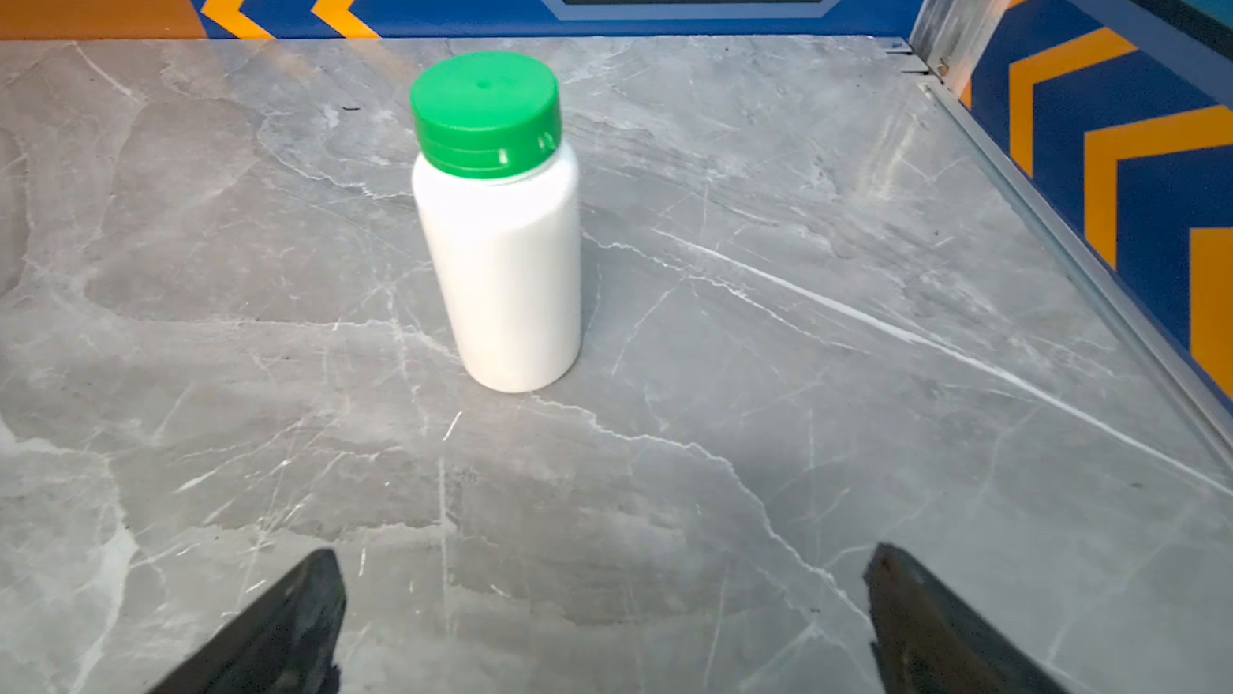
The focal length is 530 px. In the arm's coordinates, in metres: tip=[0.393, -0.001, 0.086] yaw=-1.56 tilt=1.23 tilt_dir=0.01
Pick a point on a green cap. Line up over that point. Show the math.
Green cap: at (489, 97)
Spot straight below the gripper: (598, 663)
Gap right in the image ≈ -0.030 m
Gap up in the image ≈ 0.099 m
Image right, in the arm's axes = (cos(yaw), sin(yaw)) = (cos(-1.56), sin(-1.56)) = (0.011, -1.000)
Image up, in the arm's axes = (-sin(yaw), cos(yaw)) = (1.000, 0.011)
Move = gap right · image right + gap up · image up = -0.030 · (0.011, -1.000) + 0.099 · (1.000, 0.011) = (0.099, 0.031) m
New position = tip + move = (0.393, -0.001) + (0.099, 0.031) = (0.492, 0.030) m
Length of the move = √(0.099² + 0.031²) = 0.104 m
Lined up already (within 0.02 m)? 0.104 ≥ 0.02, so no
